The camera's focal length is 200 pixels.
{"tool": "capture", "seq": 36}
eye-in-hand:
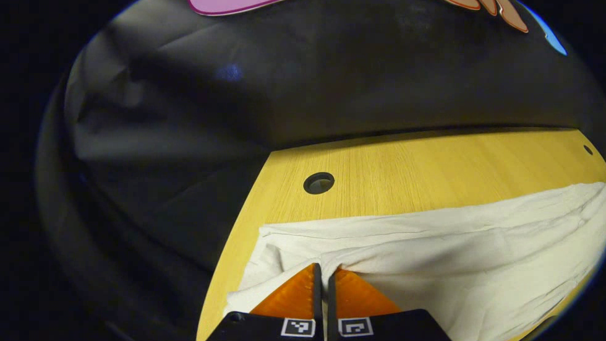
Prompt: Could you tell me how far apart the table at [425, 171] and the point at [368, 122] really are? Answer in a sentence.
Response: The table at [425, 171] and the point at [368, 122] are 16.0 centimetres apart.

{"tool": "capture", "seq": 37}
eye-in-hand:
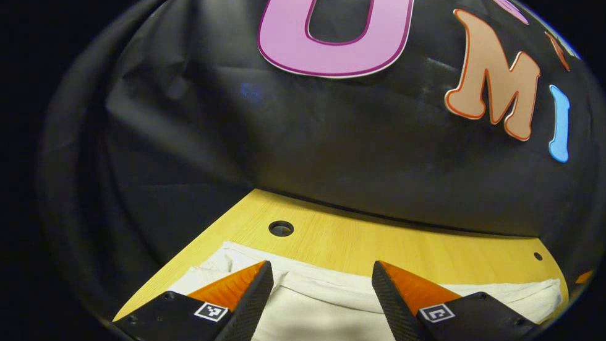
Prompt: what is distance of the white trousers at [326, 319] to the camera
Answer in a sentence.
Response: The distance from the camera to the white trousers at [326, 319] comes out to 17.1 centimetres.

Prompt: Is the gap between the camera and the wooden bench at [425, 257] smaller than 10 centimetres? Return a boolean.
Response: false

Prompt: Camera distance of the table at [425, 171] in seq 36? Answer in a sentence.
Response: Relative to the camera, the table at [425, 171] in seq 36 sits at a depth of 27.2 centimetres.

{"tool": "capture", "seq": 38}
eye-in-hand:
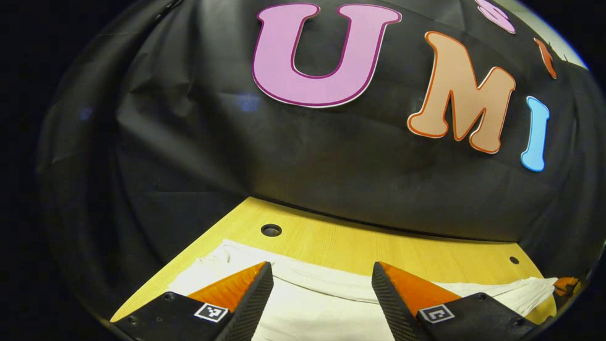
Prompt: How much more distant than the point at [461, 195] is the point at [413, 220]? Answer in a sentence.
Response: From the viewpoint, the point at [413, 220] is farther than the point at [461, 195] by approximately 7.1 centimetres.

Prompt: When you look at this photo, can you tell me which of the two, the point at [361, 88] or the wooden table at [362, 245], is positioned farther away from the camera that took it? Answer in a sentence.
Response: Of the point at [361, 88] and the wooden table at [362, 245], the one with the larger depth is the wooden table at [362, 245].

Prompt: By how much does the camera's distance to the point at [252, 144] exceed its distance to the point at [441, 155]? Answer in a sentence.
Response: From the viewpoint, the point at [252, 144] is farther than the point at [441, 155] by approximately 11.4 centimetres.

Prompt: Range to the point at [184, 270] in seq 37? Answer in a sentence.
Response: From the look of it, the point at [184, 270] in seq 37 is 22.4 centimetres from the camera.

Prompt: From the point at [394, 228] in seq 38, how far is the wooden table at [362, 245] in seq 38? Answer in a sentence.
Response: The point at [394, 228] in seq 38 and the wooden table at [362, 245] in seq 38 are 11.6 centimetres apart.

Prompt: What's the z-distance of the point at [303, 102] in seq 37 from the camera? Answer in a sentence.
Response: The z-distance from the camera to the point at [303, 102] in seq 37 is 33.8 centimetres.

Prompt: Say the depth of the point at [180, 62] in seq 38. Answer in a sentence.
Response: The range from the camera to the point at [180, 62] in seq 38 is 35.3 centimetres.

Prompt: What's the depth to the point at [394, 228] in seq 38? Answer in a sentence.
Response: The range from the camera to the point at [394, 228] in seq 38 is 44.0 centimetres.

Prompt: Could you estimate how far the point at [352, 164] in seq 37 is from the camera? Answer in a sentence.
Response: From the lens, the point at [352, 164] in seq 37 is about 36.6 centimetres away.

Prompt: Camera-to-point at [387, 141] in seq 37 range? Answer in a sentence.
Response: The range from the camera to the point at [387, 141] in seq 37 is 32.2 centimetres.

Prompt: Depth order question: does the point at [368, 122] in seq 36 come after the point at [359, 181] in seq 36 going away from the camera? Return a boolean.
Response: true

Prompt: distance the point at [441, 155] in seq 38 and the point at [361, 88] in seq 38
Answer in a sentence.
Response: The straight-line distance between the point at [441, 155] in seq 38 and the point at [361, 88] in seq 38 is 20.8 centimetres.

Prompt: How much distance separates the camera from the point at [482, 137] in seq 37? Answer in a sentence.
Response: The estimated depth of the point at [482, 137] in seq 37 from the camera is 24.1 centimetres.

